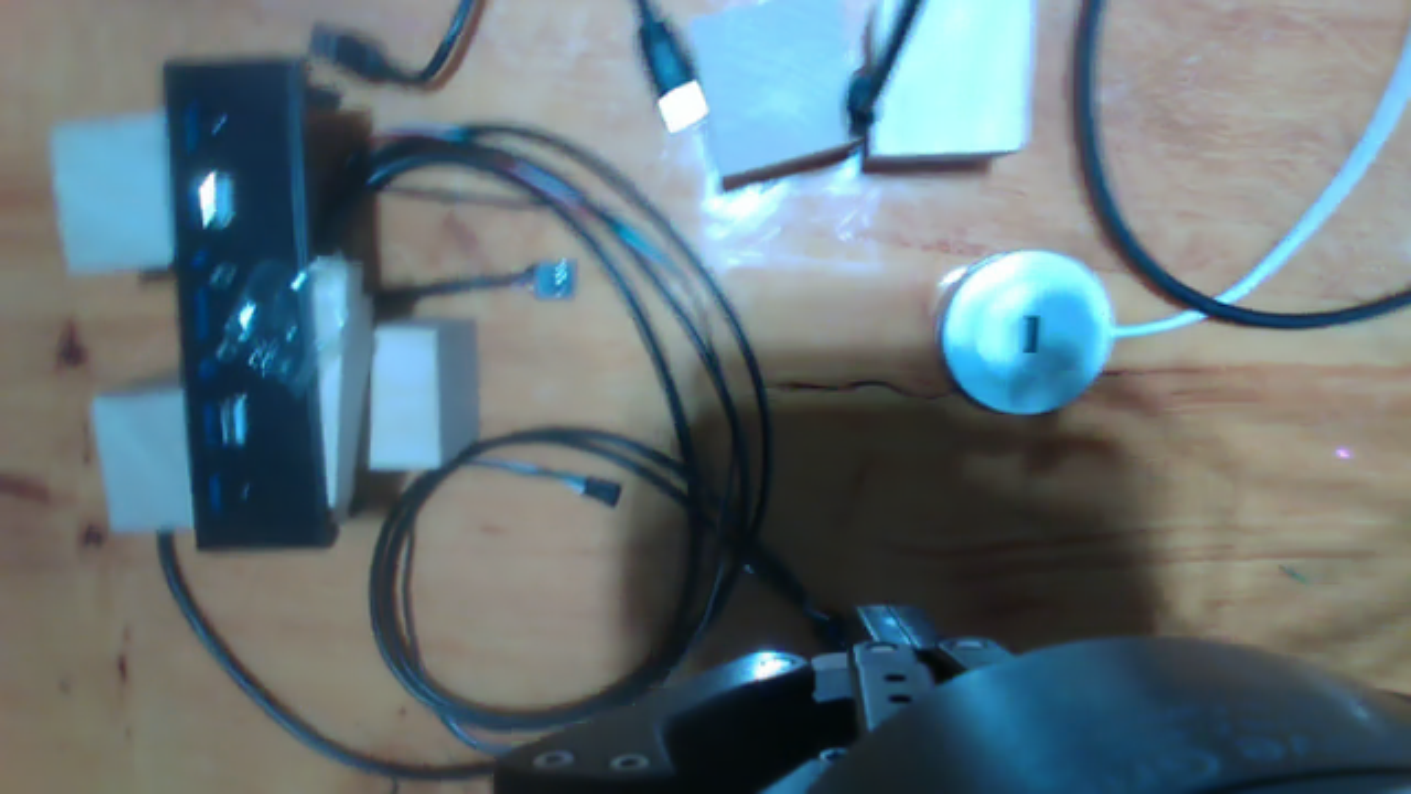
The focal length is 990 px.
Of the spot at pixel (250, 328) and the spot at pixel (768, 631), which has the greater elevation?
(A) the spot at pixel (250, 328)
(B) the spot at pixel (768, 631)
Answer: (A) the spot at pixel (250, 328)
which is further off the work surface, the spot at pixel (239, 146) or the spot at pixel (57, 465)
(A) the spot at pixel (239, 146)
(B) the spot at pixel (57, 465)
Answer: (A) the spot at pixel (239, 146)
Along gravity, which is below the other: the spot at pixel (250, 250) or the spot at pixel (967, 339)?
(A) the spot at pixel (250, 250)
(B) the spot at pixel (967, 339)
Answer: (B) the spot at pixel (967, 339)
